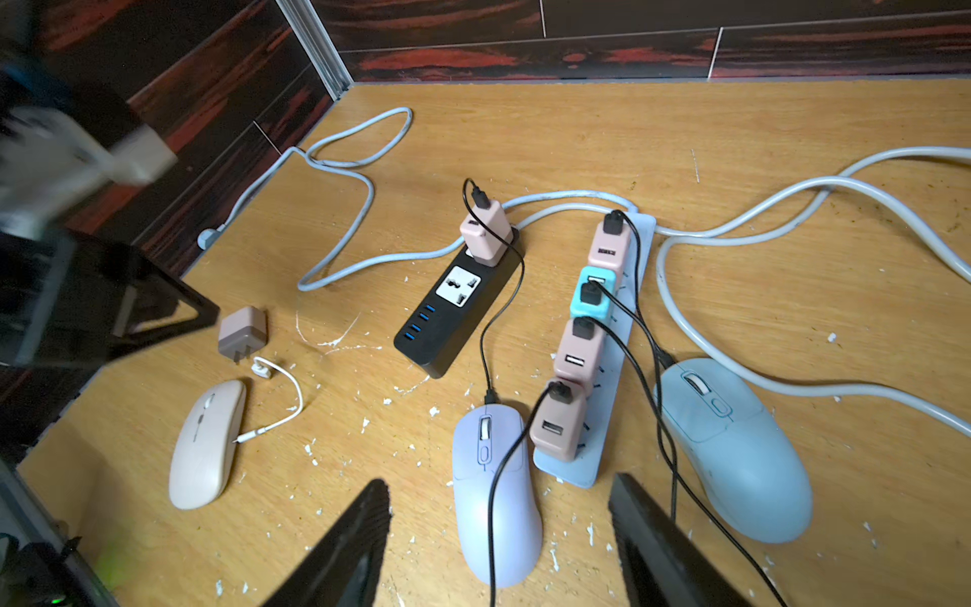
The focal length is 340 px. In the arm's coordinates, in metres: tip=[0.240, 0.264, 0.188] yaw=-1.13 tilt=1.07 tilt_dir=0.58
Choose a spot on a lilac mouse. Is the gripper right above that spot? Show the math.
Lilac mouse: at (496, 525)
Spot straight below the gripper: (562, 525)
Error right in the image ≈ -0.039 m
Error up in the image ≈ -0.001 m
Image right, in the arm's axes = (cos(yaw), sin(yaw)) = (cos(-1.13), sin(-1.13)) = (0.427, -0.904)
Image up, in the arm's axes = (-sin(yaw), cos(yaw)) = (0.904, 0.427)
Move = error right × image right + error up × image up = -0.039 × (0.427, -0.904) + (-0.001) × (0.904, 0.427) = (-0.018, 0.035) m
Target = tip + move = (0.240, 0.264) + (-0.018, 0.035) = (0.222, 0.299) m
Distance to move = √((-0.018)² + 0.035²) = 0.039 m
Lined up (within 0.02 m)? 0.039 ≥ 0.02, so no
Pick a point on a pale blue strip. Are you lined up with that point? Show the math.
Pale blue strip: at (573, 471)
Spot straight below the gripper: (562, 525)
Error right in the image ≈ 0.012 m
Error up in the image ≈ 0.028 m
Image right, in the arm's axes = (cos(yaw), sin(yaw)) = (cos(-1.13), sin(-1.13)) = (0.427, -0.904)
Image up, in the arm's axes = (-sin(yaw), cos(yaw)) = (0.904, 0.427)
Move = error right × image right + error up × image up = 0.012 × (0.427, -0.904) + 0.028 × (0.904, 0.427) = (0.030, 0.001) m
Target = tip + move = (0.240, 0.264) + (0.030, 0.001) = (0.270, 0.265) m
Distance to move = √(0.030² + 0.001²) = 0.030 m
Lined up (within 0.02 m)? 0.030 ≥ 0.02, so no
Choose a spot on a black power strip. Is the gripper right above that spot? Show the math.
Black power strip: at (426, 357)
Spot straight below the gripper: (562, 525)
Error right in the image ≈ -0.103 m
Error up in the image ≈ 0.116 m
Image right, in the arm's axes = (cos(yaw), sin(yaw)) = (cos(-1.13), sin(-1.13)) = (0.427, -0.904)
Image up, in the arm's axes = (-sin(yaw), cos(yaw)) = (0.904, 0.427)
Move = error right × image right + error up × image up = -0.103 × (0.427, -0.904) + 0.116 × (0.904, 0.427) = (0.061, 0.143) m
Target = tip + move = (0.240, 0.264) + (0.061, 0.143) = (0.301, 0.407) m
Distance to move = √(0.061² + 0.143²) = 0.155 m
Lined up (within 0.02 m)? 0.155 ≥ 0.02, so no
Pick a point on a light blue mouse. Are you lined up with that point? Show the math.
Light blue mouse: at (736, 447)
Spot straight below the gripper: (562, 525)
Error right in the image ≈ 0.112 m
Error up in the image ≈ 0.037 m
Image right, in the arm's axes = (cos(yaw), sin(yaw)) = (cos(-1.13), sin(-1.13)) = (0.427, -0.904)
Image up, in the arm's axes = (-sin(yaw), cos(yaw)) = (0.904, 0.427)
Move = error right × image right + error up × image up = 0.112 × (0.427, -0.904) + 0.037 × (0.904, 0.427) = (0.081, -0.085) m
Target = tip + move = (0.240, 0.264) + (0.081, -0.085) = (0.321, 0.179) m
Distance to move = √(0.081² + (-0.085)²) = 0.117 m
Lined up (within 0.02 m)? 0.117 ≥ 0.02, so no
